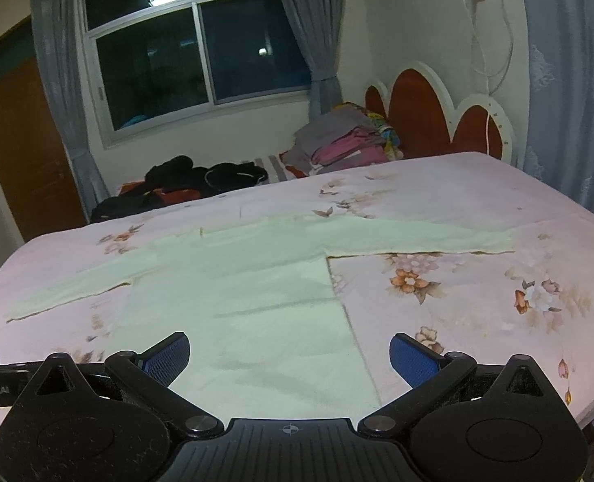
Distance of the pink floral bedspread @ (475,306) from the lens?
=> I'd say 38.4 cm.
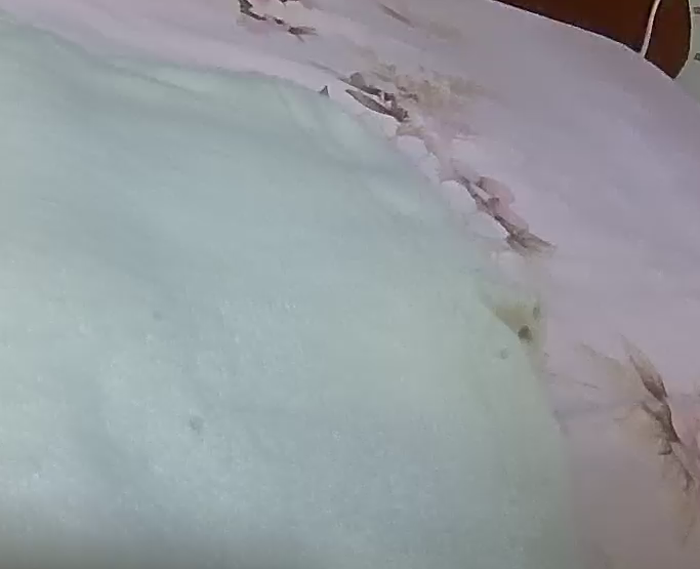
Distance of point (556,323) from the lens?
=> I'd say 32.4 cm.
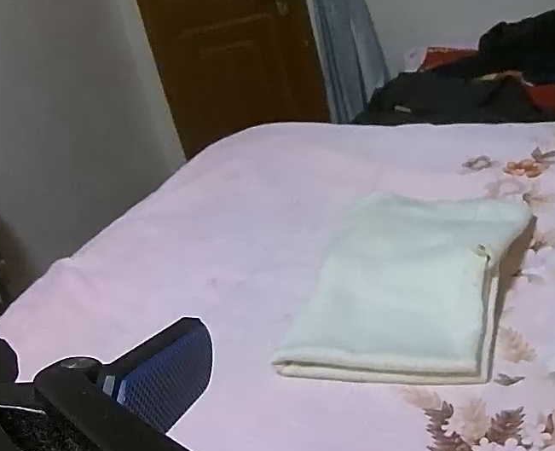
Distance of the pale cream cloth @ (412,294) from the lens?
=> I'd say 57.5 cm.
